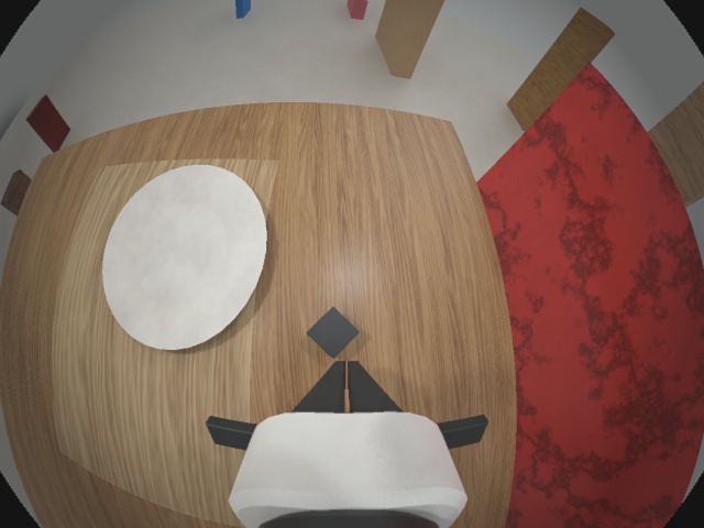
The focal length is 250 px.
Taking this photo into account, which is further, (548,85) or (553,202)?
(548,85)

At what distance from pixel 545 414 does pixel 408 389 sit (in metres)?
0.343

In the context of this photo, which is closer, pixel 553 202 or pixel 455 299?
pixel 455 299

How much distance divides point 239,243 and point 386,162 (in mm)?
186

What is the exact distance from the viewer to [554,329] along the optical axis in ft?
1.038

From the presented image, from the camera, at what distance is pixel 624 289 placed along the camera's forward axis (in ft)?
0.635

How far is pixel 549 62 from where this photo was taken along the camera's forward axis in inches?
40.14

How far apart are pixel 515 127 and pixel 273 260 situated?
7.003 feet

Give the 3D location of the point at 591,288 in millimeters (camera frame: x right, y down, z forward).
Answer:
(347, 36, 251)

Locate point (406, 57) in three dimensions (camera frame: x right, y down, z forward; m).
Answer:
(0.346, -1.311, 1.215)

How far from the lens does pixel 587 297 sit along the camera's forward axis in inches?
10.08

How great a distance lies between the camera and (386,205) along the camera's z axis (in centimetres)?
25.9

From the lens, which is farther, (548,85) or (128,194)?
(548,85)

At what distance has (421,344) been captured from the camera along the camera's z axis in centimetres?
22.1

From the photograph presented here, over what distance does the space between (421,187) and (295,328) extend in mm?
204

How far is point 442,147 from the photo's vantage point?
30.7cm

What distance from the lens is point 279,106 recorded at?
28.2cm
